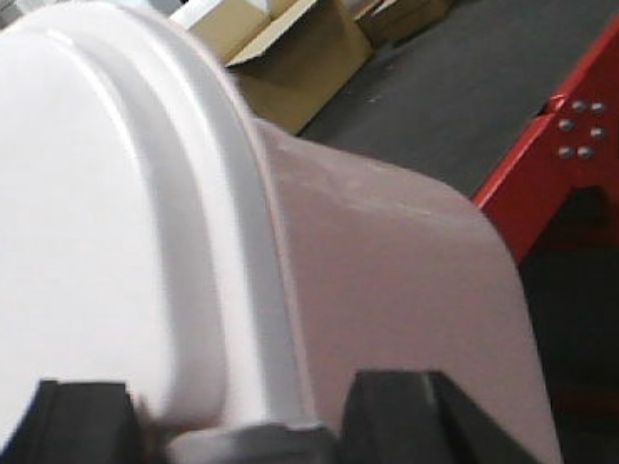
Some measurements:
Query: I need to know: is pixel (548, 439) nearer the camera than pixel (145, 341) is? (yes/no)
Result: no
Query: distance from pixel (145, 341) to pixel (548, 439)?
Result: about 16.4 cm
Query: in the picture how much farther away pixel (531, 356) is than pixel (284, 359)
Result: about 11.9 cm
